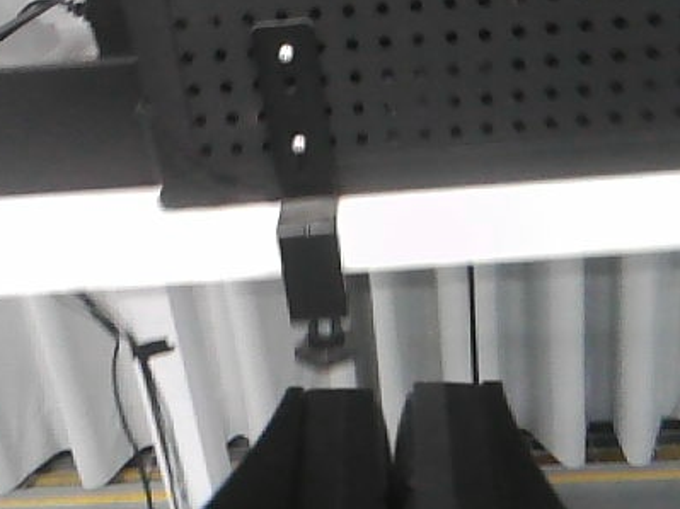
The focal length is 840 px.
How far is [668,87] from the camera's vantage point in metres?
0.41

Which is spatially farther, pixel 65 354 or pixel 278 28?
pixel 65 354

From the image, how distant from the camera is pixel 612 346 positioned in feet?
4.33

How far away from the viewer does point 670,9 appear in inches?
15.63

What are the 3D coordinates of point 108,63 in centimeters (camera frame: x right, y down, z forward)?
(-12.2, -10.1, 45.4)

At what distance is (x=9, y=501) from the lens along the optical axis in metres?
1.50

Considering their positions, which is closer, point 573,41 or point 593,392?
point 573,41

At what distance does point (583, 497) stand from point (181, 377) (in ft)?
2.71

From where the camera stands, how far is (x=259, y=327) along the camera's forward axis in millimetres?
1326

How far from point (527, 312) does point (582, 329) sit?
86 millimetres

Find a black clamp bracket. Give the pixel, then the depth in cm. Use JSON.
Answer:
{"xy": [314, 257], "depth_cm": 42.5}

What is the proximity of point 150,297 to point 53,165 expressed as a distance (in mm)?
279

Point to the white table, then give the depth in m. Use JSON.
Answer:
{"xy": [634, 206], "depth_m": 0.421}

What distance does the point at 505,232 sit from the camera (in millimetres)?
423

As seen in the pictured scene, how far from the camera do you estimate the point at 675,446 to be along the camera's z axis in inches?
55.00

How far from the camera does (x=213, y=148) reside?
0.44m

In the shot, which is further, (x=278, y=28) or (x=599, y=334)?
(x=599, y=334)

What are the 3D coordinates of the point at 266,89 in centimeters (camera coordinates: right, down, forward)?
(-3.6, -8.2, 41.9)
